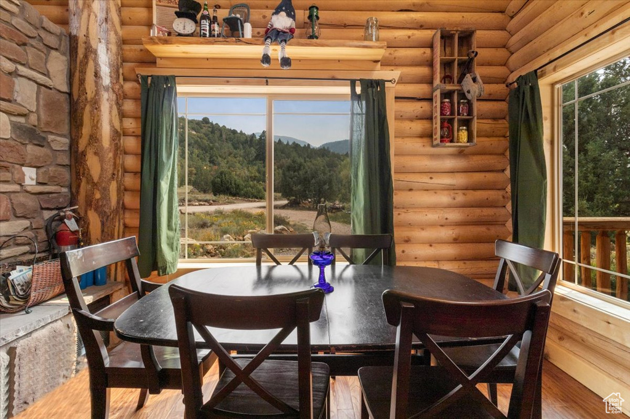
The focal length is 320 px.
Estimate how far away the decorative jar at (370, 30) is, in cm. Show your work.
Endpoints: (371, 16), (371, 41)
True span ≈ 21.6 cm
Span in the image = 41 - 16 = 25 px
Distance = focal length · true span / span in the image = 320 · 21.6 / 25 = 276.5 cm
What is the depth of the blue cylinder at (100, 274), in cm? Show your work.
Endpoints: (100, 267), (100, 285)
True span ≈ 15.0 cm
Span in the image = 285 - 267 = 18 px
Distance = focal length · true span / span in the image = 320 · 15.0 / 18 = 266.7 cm
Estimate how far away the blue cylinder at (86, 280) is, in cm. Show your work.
Endpoints: (93, 271), (81, 288)
True span ≈ 17.2 cm
Span in the image = √((93 - 81)² + (288 - 271)²) = 21 px
Distance = focal length · true span / span in the image = 320 · 17.2 / 21 = 262.1 cm
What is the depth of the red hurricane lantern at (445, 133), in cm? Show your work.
Endpoints: (446, 120), (445, 143)
True span ≈ 20.4 cm
Span in the image = √((446 - 445)² + (143 - 120)²) = 23 px
Distance = focal length · true span / span in the image = 320 · 20.4 / 23 = 283.8 cm
